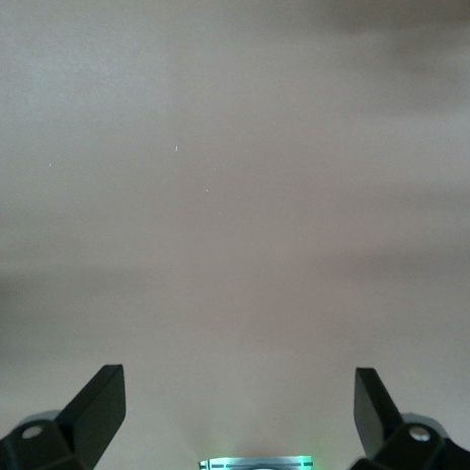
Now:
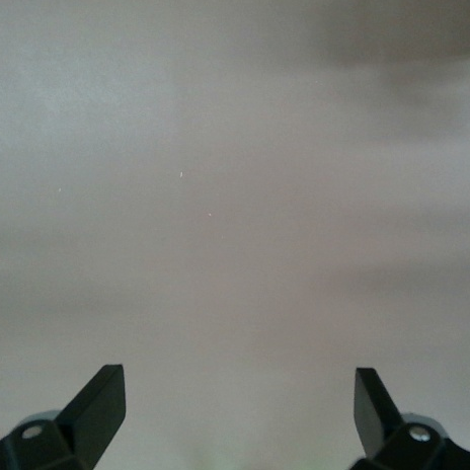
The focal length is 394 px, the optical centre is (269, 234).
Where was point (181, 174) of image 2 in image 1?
[176, 148]
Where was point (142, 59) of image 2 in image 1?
[132, 24]
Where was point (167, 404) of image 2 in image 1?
[166, 382]
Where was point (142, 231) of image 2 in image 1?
[137, 208]
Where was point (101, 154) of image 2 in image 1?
[92, 127]
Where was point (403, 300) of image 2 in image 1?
[405, 278]
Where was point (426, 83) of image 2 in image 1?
[434, 50]
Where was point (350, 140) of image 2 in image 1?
[353, 111]
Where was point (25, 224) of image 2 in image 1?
[16, 201]
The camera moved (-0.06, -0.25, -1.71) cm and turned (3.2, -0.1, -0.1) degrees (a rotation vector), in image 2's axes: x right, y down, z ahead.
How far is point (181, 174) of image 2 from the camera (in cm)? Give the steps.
Same point in image 1: (176, 148)
Lens distortion: small
With the camera's turn undone = (176, 148) rotated by (-3.2, 0.1, 0.1) degrees = (178, 171)
Shift in x = 178 - 181 = -3 px, too small to triangulate
Depth by eye ≈ 53.9 cm
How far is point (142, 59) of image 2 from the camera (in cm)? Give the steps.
Same point in image 1: (132, 24)
Lens distortion: small
With the camera's turn undone = (132, 24) rotated by (-3.2, 0.1, 0.1) degrees = (137, 51)
Shift in y = 51 - 59 = -8 px, too small to triangulate
Depth by eye ≈ 50.3 cm
